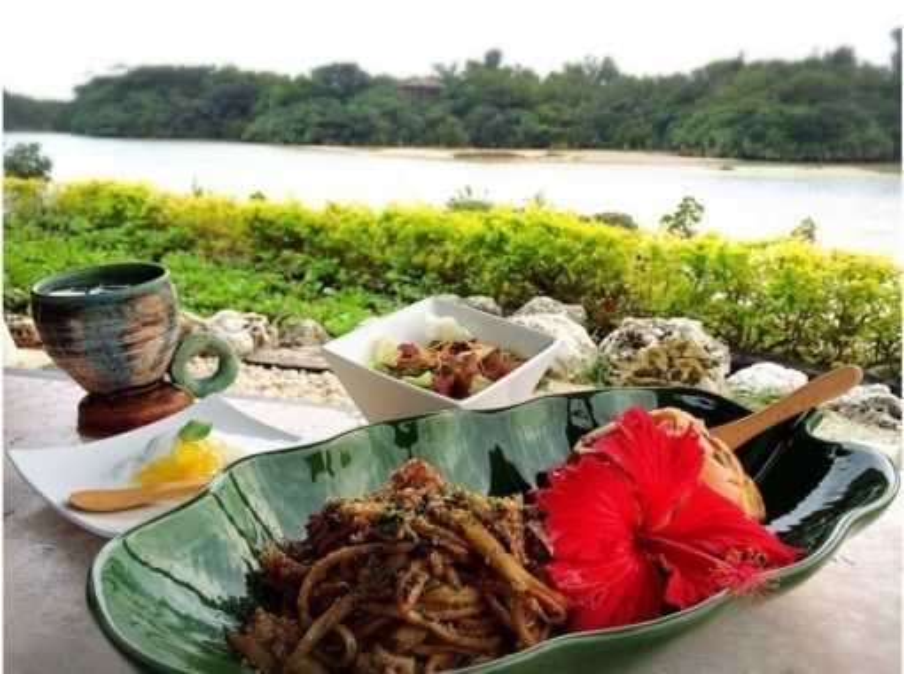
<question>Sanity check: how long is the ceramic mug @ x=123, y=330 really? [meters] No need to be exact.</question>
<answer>Around 0.13 meters long.</answer>
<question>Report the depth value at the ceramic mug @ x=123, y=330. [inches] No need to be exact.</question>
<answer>Looks like 38 inches.</answer>
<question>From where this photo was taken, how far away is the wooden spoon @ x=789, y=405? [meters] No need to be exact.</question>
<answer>Roughly 0.89 meters from the viewpoint.</answer>
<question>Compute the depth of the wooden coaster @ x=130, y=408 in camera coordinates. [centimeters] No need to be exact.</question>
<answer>Around 100 centimeters.</answer>
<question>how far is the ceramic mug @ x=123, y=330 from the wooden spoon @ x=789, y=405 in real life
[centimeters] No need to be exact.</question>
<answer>Close to 40 centimeters.</answer>
